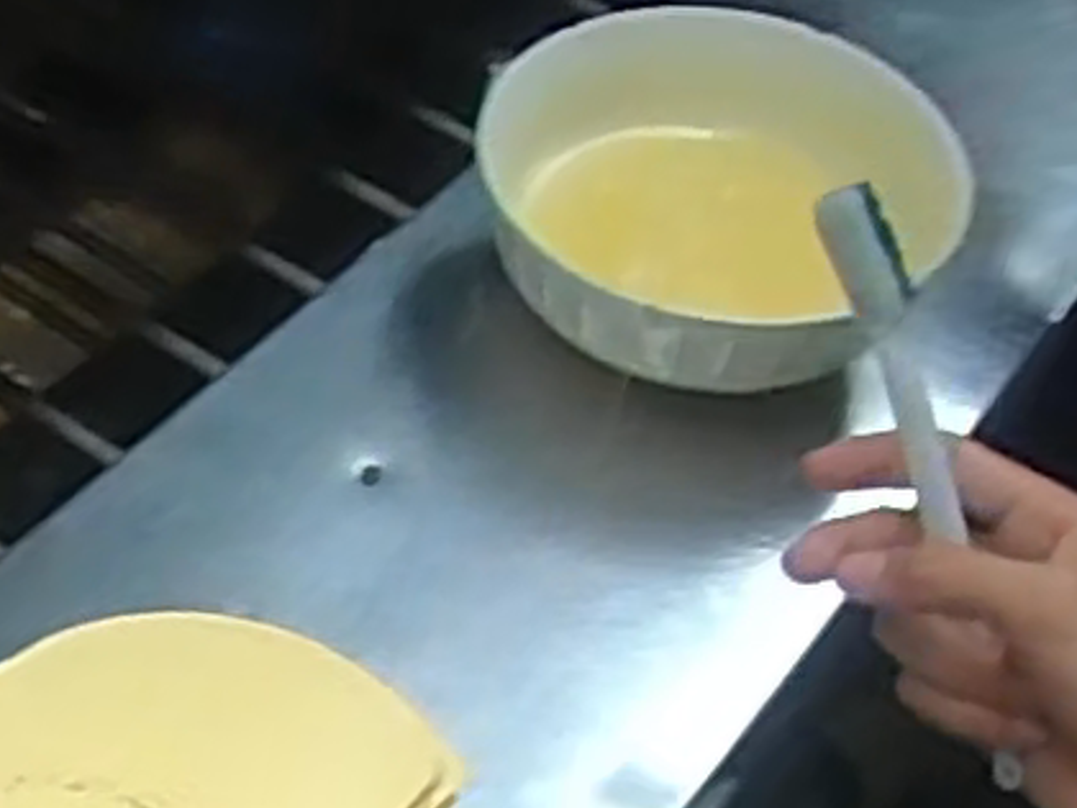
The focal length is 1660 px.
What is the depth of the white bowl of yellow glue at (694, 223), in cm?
65.6
